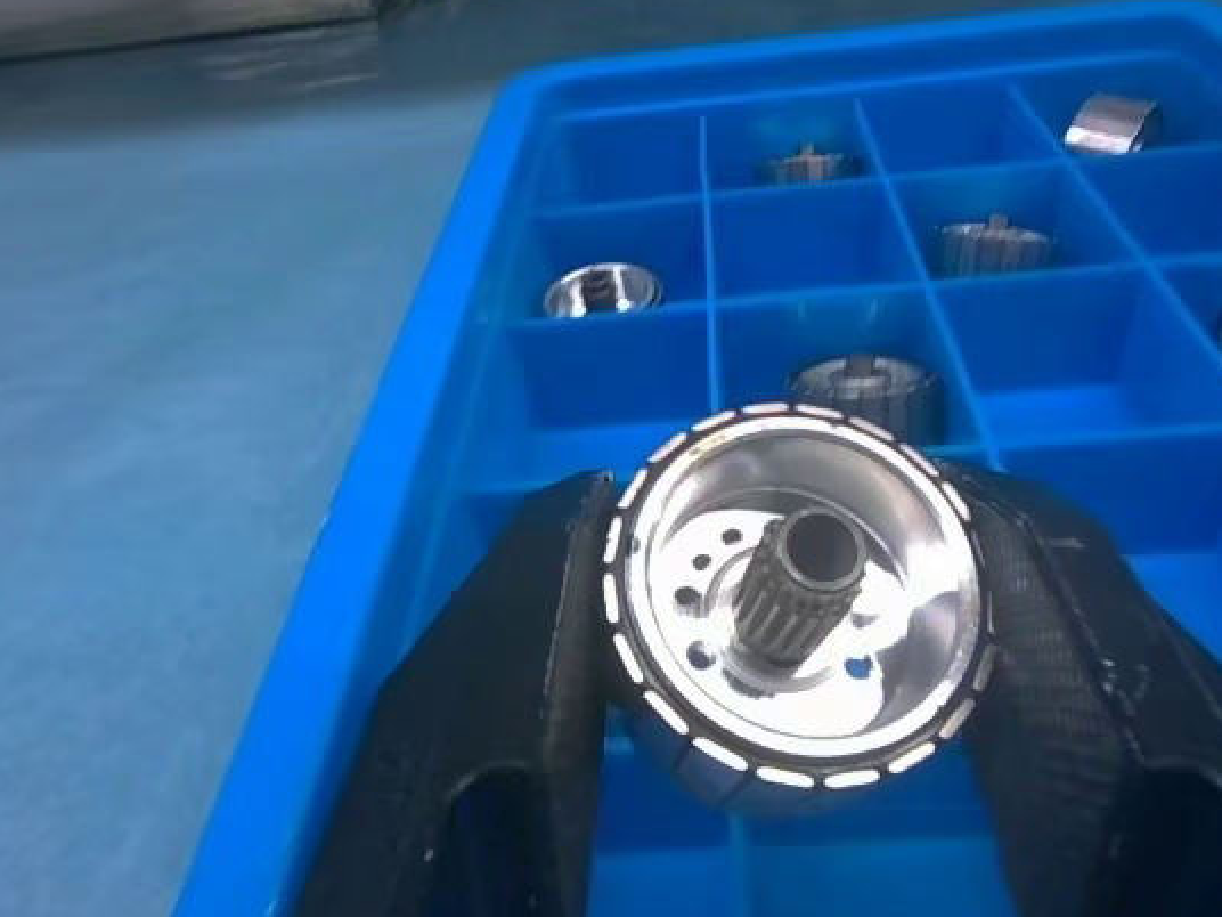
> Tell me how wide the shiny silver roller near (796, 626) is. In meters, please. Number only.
0.035
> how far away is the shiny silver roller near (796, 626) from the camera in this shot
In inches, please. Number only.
3.2
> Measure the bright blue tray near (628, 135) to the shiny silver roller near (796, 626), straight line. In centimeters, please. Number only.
24.5
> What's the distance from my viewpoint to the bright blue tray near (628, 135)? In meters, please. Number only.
0.297
